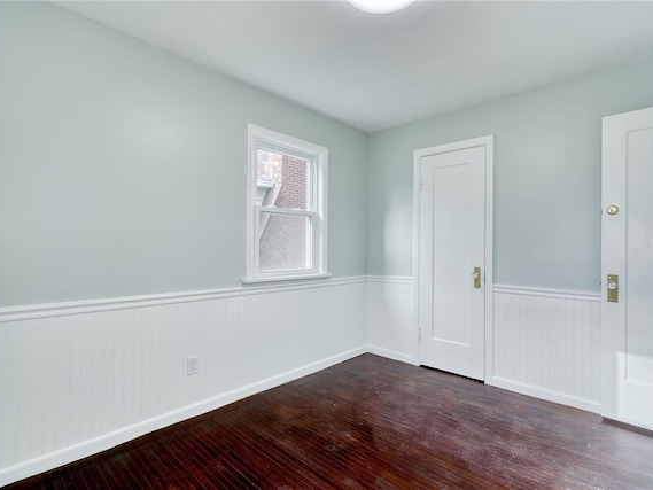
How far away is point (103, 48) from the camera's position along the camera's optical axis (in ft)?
6.97

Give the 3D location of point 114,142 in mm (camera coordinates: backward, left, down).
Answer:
(-2167, 1331, -643)

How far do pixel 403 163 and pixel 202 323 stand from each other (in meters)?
2.59

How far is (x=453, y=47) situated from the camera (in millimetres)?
2255

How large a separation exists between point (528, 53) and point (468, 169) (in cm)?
109

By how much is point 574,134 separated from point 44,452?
4.14m

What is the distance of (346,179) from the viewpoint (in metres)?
3.75

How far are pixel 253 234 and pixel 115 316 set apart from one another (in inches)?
45.0

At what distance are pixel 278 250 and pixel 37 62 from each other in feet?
6.65

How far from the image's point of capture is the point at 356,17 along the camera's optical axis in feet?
6.51

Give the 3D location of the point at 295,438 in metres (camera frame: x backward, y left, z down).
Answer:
(-2.20, 0.20, 1.26)

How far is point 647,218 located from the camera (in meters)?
2.27

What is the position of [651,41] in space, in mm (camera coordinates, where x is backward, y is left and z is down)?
(-2169, -2137, -1336)

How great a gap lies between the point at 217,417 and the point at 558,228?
9.97 feet

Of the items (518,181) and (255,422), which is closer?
(255,422)

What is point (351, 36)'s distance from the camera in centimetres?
215

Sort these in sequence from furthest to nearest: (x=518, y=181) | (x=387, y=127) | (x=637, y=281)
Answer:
(x=387, y=127)
(x=518, y=181)
(x=637, y=281)

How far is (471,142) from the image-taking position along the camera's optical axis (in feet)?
10.5

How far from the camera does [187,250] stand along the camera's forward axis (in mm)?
2509

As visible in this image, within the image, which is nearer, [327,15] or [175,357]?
[327,15]

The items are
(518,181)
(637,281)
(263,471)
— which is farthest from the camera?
(518,181)

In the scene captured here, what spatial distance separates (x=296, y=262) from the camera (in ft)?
11.1
